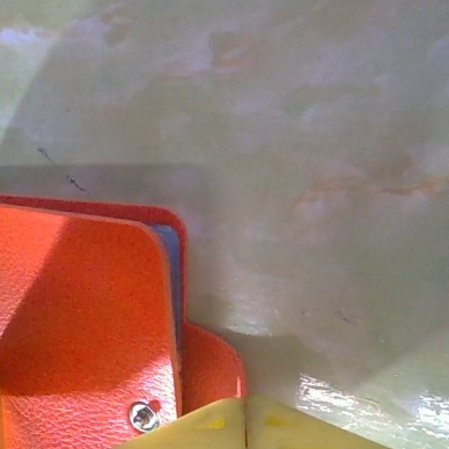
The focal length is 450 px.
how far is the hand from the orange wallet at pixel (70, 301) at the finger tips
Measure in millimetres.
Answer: ~53 mm
